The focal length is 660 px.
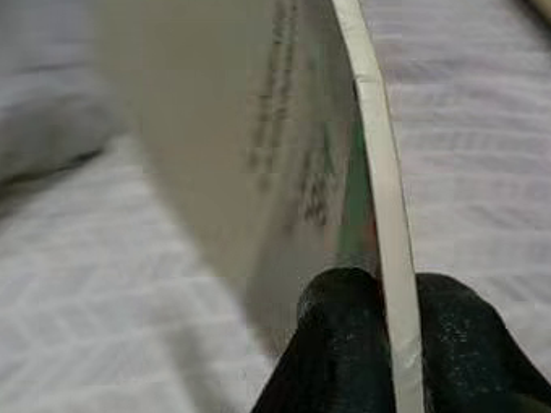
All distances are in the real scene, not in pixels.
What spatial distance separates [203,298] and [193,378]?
0.191 ft

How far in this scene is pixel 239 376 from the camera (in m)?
0.385

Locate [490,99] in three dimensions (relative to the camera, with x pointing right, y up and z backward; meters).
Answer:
(0.197, 0.098, -0.593)

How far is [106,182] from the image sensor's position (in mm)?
518

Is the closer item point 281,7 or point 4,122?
point 281,7

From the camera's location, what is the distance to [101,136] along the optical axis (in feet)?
1.792

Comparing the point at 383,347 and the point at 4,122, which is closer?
the point at 383,347

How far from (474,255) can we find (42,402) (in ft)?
0.938

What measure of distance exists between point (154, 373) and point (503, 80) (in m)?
0.429

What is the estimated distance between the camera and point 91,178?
522mm

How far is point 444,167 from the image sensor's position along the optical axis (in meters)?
0.517

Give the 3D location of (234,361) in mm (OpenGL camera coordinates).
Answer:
(-24, -93, -392)

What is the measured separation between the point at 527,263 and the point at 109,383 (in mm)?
282

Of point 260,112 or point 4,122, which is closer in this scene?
point 260,112

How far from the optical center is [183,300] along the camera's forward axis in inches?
16.78

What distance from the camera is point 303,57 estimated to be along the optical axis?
0.123m

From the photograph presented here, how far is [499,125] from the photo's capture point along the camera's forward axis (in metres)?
0.562
